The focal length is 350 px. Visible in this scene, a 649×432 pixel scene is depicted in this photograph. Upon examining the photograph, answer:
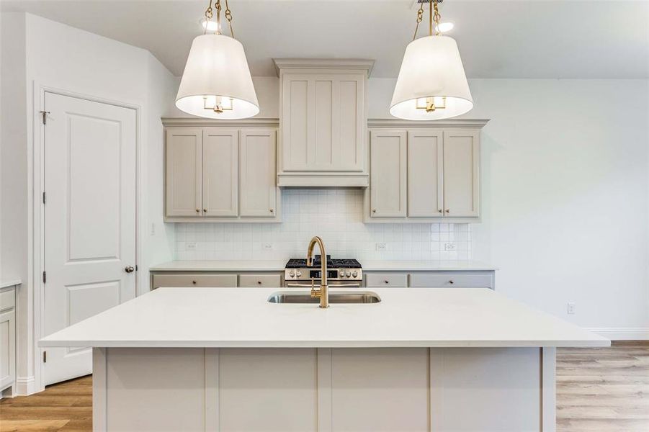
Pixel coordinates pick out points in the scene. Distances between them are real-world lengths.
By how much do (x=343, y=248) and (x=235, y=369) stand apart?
2.43m

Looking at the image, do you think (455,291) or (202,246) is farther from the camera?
(202,246)

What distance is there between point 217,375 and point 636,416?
278cm

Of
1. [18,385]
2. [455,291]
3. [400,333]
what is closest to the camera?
[400,333]

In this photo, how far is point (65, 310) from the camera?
9.02 ft

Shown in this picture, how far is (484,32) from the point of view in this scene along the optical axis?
2887mm

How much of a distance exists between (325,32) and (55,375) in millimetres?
3482

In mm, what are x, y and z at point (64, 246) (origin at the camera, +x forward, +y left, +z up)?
(2744, 2061, -243)

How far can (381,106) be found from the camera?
3805 millimetres

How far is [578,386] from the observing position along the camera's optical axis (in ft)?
8.96

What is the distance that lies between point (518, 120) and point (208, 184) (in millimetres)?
3413

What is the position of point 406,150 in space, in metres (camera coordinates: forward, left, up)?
(3.47, -0.82, 0.65)

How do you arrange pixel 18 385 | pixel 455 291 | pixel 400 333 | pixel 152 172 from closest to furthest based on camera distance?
pixel 400 333, pixel 455 291, pixel 18 385, pixel 152 172

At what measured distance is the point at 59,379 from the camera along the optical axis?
2.72 meters

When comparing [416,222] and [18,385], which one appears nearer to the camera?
[18,385]

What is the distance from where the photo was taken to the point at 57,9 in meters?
2.58

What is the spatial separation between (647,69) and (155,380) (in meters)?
5.09

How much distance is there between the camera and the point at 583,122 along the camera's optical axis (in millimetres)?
3826

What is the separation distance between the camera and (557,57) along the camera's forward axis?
3.34 metres

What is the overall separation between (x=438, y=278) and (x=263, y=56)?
8.76ft

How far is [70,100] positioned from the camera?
279 centimetres

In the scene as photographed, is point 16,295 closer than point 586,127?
Yes

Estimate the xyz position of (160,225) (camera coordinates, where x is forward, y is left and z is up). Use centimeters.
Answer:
(344, 163, -9)
